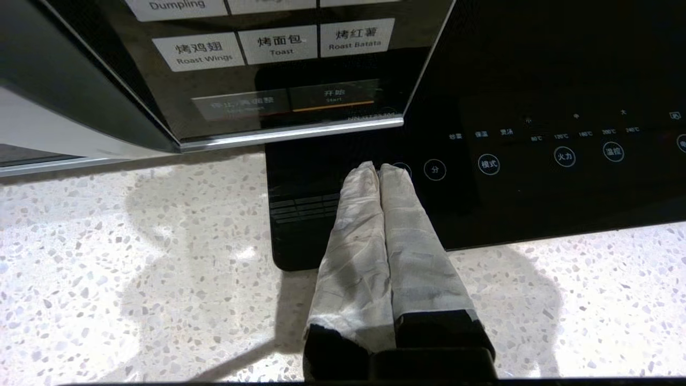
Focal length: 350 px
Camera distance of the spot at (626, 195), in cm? 18.4 cm
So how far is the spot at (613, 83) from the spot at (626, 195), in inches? 2.7 in
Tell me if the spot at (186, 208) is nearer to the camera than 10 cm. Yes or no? no
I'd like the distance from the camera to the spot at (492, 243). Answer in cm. 17.1 cm
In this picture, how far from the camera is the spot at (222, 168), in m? 0.185 m
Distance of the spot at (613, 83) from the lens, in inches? 8.0 in
